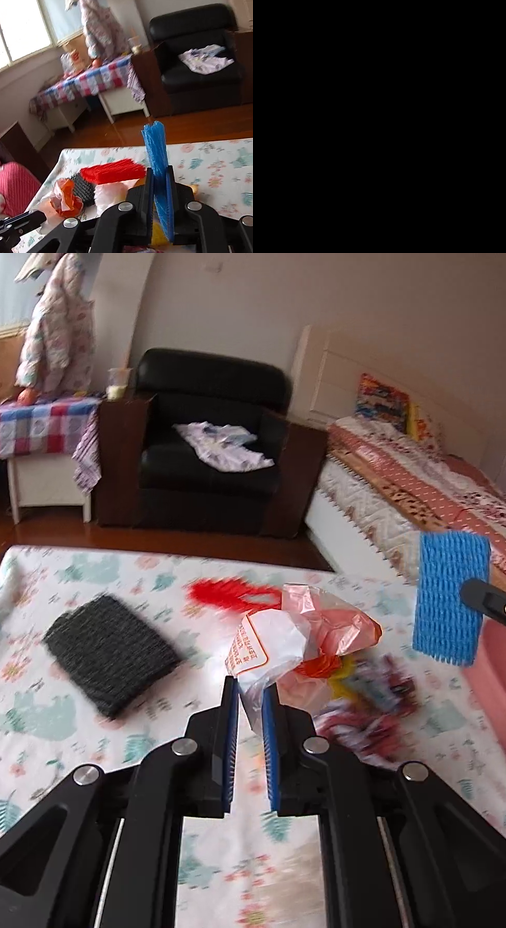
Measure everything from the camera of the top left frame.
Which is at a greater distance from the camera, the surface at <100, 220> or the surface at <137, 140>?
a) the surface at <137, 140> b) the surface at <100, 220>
a

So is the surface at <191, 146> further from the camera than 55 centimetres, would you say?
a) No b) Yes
a

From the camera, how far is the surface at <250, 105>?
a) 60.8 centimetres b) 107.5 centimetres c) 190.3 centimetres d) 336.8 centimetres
b

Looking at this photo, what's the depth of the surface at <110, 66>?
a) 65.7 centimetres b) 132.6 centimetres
b

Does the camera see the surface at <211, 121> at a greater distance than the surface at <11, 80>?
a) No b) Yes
a

